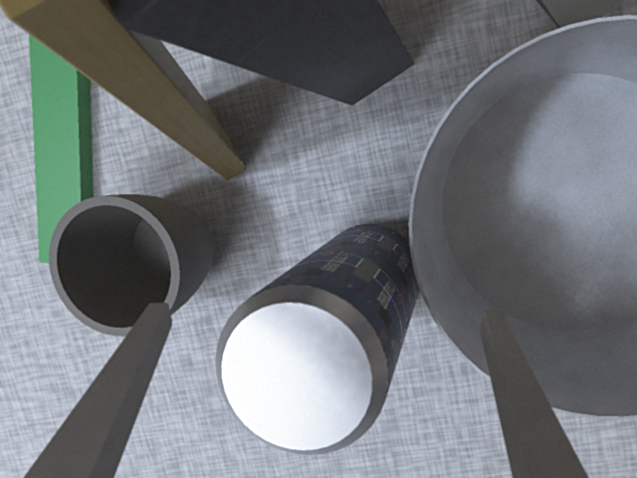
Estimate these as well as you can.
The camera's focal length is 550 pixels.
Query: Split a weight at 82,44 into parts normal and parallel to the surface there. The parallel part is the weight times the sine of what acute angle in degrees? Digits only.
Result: 90
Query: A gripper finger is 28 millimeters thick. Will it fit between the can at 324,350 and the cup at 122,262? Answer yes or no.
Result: Yes.
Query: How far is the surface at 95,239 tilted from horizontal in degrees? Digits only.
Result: 82
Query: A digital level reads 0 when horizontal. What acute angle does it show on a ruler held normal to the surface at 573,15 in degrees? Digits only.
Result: 71
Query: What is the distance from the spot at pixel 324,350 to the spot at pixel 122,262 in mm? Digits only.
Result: 187
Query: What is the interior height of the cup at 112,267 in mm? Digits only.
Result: 50
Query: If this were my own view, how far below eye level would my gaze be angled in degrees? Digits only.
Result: 72
